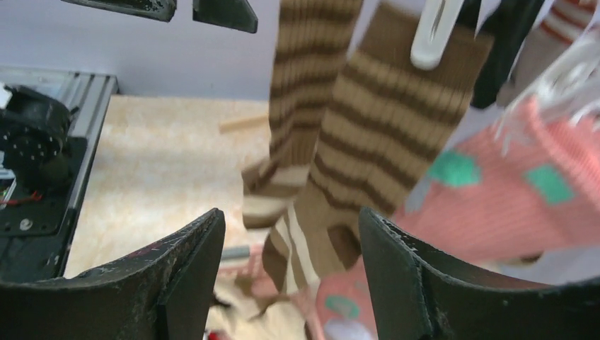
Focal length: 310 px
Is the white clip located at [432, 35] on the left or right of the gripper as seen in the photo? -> right
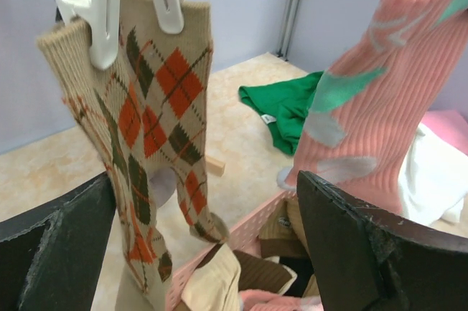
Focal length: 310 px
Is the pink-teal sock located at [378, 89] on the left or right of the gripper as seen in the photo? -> right
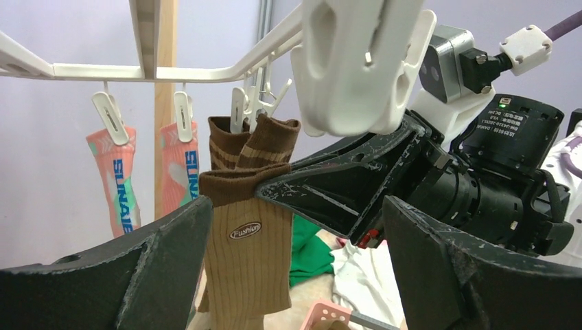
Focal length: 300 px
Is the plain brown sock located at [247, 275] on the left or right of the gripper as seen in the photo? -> left
